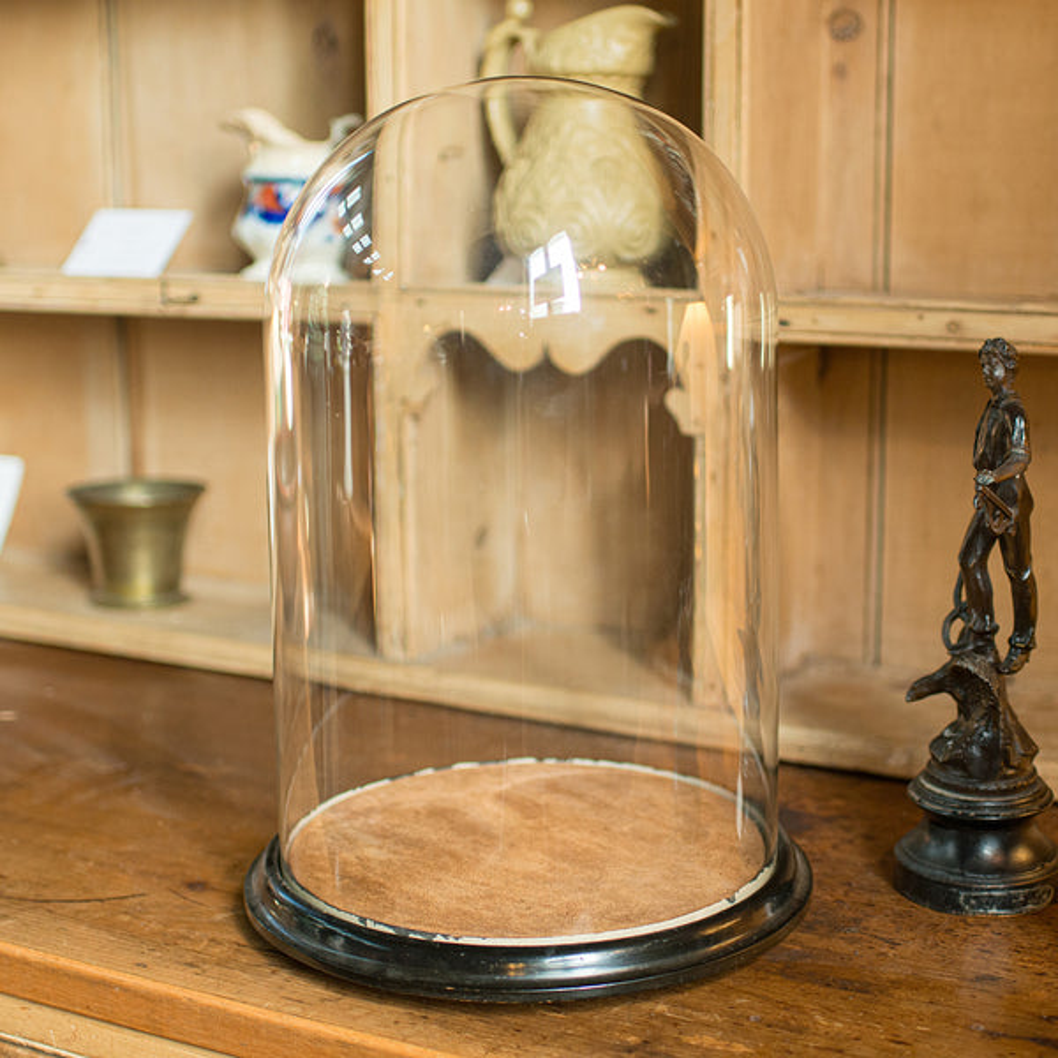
Question: Can you see whether the glass display dome at pixel (522, 558) or the white paper card at pixel (127, 242) is farther from the camera?
Answer: the white paper card

Question: Can you tell whether the glass display dome at pixel (522, 558) is broader than 20 cm? Yes or no?
Answer: yes

Question: The ceramic jug at pixel (283, 189) — real length?
Answer: 12 cm

Question: What width must the gripper clear to close on the small brass pot?
Answer: 10 cm

